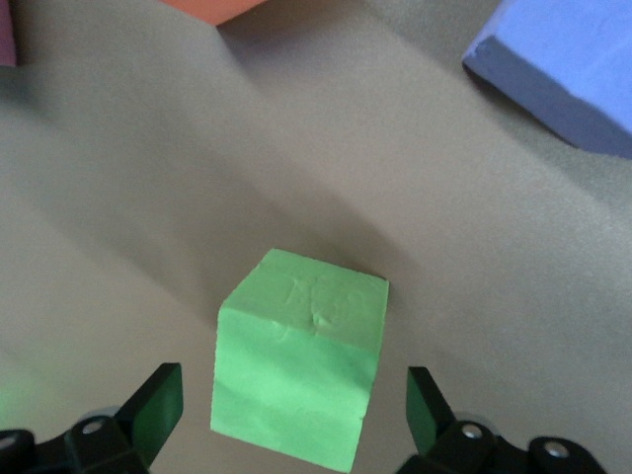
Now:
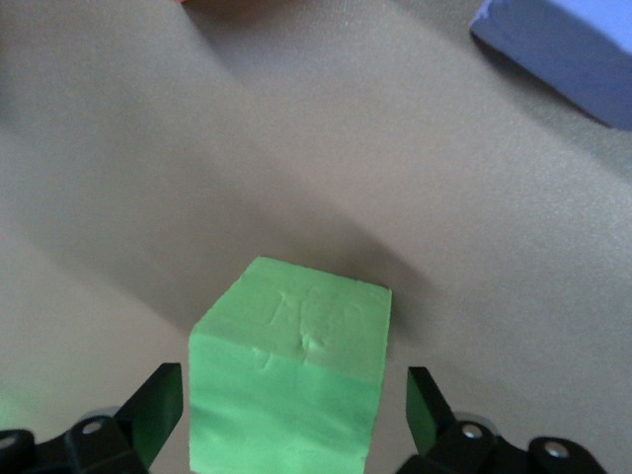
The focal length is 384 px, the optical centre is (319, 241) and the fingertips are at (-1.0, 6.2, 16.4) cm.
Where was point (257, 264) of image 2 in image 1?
[271, 254]
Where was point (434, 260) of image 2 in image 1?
[427, 255]
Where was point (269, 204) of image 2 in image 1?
[283, 203]
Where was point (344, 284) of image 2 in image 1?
[347, 275]
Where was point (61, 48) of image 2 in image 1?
[106, 60]
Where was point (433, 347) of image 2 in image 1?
[422, 332]
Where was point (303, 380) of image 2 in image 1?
[313, 349]
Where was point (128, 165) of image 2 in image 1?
[159, 163]
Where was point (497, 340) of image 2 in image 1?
[479, 328]
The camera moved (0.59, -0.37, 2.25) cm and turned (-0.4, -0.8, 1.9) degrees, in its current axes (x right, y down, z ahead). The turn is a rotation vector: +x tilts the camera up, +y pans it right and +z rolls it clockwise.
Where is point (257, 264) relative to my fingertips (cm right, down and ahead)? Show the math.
Same point in image 1: (271, 254)
Lens distortion: small
Corrected for the turn = (271, 254) rotated by (0.4, 0.8, -1.9) degrees = (277, 253)
Shift in x = 277 − 257 = 20 px
Pixels from centre = 277 − 319 = -42 px
Depth = (focal length × move right − pixels from centre × move ahead) ÷ shift = (384 × 0.59 − (-42) × 2.25) ÷ 20 = (226.56 − (-94.5)) ÷ 20 = 321.06 ÷ 20 = 16.1 cm
Right of the camera = (x − centre x) × depth ÷ focal length = (257 − 319) × 16.1 ÷ 384 = -2.6 cm
Down from the camera = (y − centre y) × depth ÷ focal length = (264 − 241) × 16.1 ÷ 384 = 1.0 cm
From the fingertips = (right, down, depth) − fingertips = (-2.6, 1.0, 16.1) − (-1.0, 6.2, 16.4) = (-1.6, -5.2, -0.3) cm
Between the fingers? no
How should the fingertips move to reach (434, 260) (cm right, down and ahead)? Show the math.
Same point in image 1: (427, 255)
Lens distortion: small
Corrected for the turn = (427, 255) rotated by (0.4, 0.8, -1.9) degrees = (433, 249)
Shift in y = 249 − 260 = -11 px
Pixels from centre = 249 − 241 = 8 px
Depth = (focal length × move down − pixels from centre × move ahead) ÷ shift = (384 × (-0.37) − 8 × 2.25) ÷ (-11) = (-142.08 − 18) ÷ (-11) = -160.08 ÷ (-11) = 14.6 cm
Right of the camera = (x − centre x) × depth ÷ focal length = (434 − 319) × 14.6 ÷ 384 = 4.4 cm
Down from the camera = (y − centre y) × depth ÷ focal length = (260 − 241) × 14.6 ÷ 384 = 0.7 cm
From the fingertips = (right, down, depth) − fingertips = (4.4, 0.7, 14.6) − (-1.0, 6.2, 16.4) = (5.4, -5.5, -1.8) cm
Between the fingers? no
